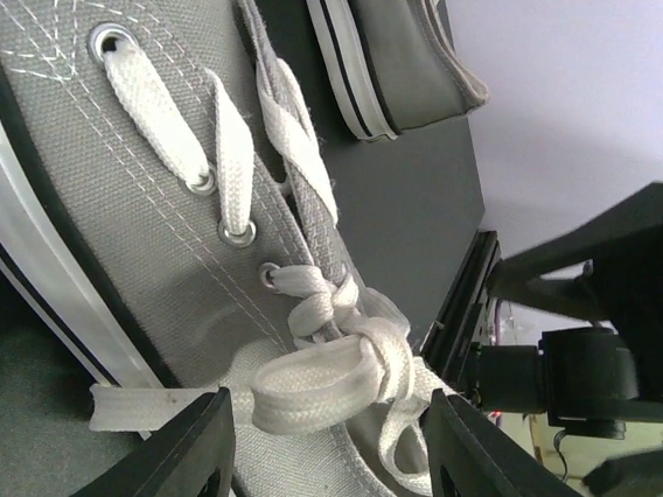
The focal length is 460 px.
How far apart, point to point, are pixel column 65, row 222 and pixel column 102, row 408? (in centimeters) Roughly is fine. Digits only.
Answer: 5
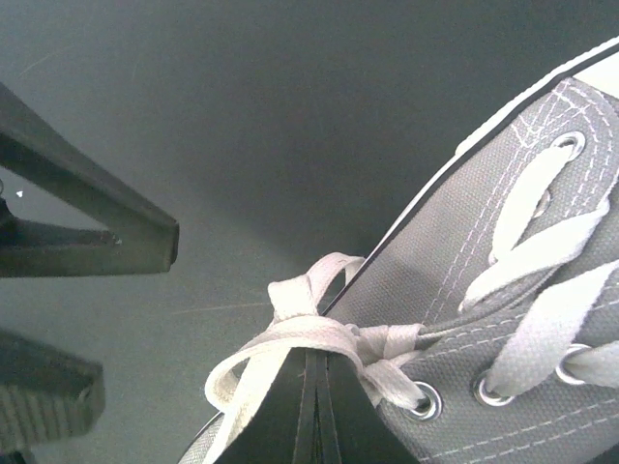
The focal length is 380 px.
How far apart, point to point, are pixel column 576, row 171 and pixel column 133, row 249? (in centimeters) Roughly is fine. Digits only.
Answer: 11
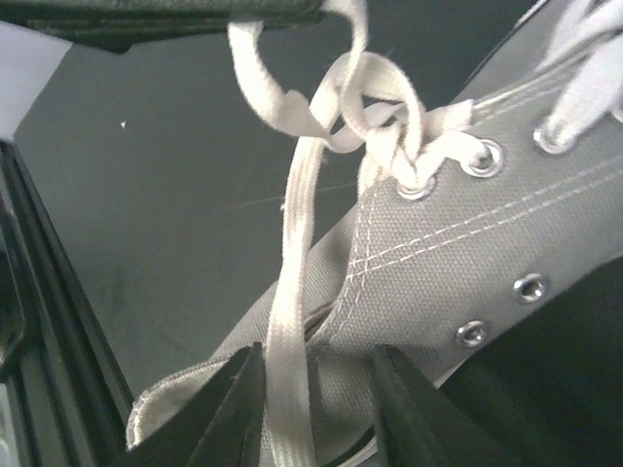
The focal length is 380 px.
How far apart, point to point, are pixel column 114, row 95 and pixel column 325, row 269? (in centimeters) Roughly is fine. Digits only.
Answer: 35
